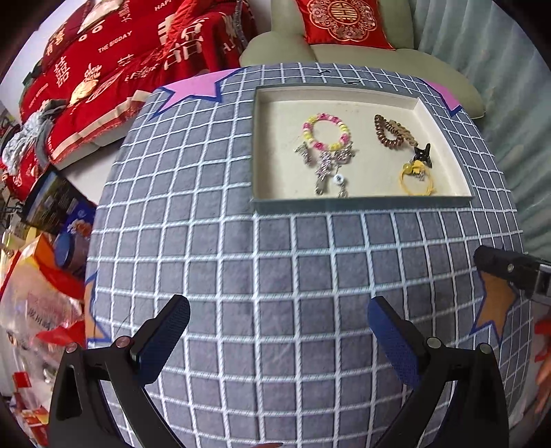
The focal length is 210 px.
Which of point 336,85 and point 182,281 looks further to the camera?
point 336,85

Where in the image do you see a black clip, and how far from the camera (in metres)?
(423, 154), 0.222 metres

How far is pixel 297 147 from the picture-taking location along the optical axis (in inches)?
9.96

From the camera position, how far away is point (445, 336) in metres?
0.167

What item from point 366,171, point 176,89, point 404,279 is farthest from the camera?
point 176,89

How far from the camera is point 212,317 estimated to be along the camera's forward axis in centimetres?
19.6

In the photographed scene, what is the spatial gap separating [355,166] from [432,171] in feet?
0.414

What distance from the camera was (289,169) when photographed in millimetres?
242

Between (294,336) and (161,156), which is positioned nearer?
(294,336)

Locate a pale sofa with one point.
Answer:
(344, 55)

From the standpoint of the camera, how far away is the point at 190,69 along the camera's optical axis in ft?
1.889

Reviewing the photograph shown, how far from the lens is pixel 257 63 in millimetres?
464

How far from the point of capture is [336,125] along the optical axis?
0.863ft

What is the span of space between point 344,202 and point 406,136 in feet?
0.472

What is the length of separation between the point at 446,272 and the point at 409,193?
107mm

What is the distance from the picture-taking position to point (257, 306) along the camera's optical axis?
0.197 metres

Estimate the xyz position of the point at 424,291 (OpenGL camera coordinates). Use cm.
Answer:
(16.1, -6.1, -18.8)

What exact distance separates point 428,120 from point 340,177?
21.8 centimetres

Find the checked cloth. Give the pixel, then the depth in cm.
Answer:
[275,262], 21.1 cm

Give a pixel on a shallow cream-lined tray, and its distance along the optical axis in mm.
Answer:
[275,113], 279 mm

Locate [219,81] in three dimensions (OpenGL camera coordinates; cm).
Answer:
(-12.0, 31.5, -33.8)

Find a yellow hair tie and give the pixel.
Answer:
[414, 178]
